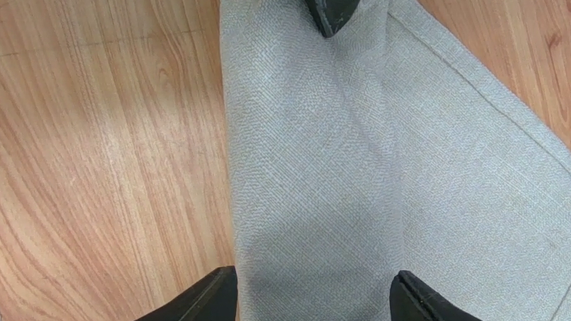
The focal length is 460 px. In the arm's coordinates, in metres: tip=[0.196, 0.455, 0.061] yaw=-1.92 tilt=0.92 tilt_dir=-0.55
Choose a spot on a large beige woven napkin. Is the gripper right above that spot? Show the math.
Large beige woven napkin: at (403, 171)
Where the gripper would land: (293, 274)
Gap right in the image: about 0.050 m
Gap up in the image: about 0.043 m
Image right, in the arm's axes = (cos(yaw), sin(yaw)) = (cos(-1.92), sin(-1.92)) = (-0.342, -0.940)
Image up, in the arm's axes = (-sin(yaw), cos(yaw)) = (0.940, -0.342)
Move = gap right * image right + gap up * image up = 0.050 * (-0.342, -0.940) + 0.043 * (0.940, -0.342) = (0.023, -0.062) m
Goal = tip + move = (0.196, 0.455) + (0.023, -0.062) = (0.219, 0.393) m
Distance to move = sqrt(0.023^2 + (-0.062)^2) = 0.066 m
Lined up (within 0.02 m)? 0.066 >= 0.02, so no
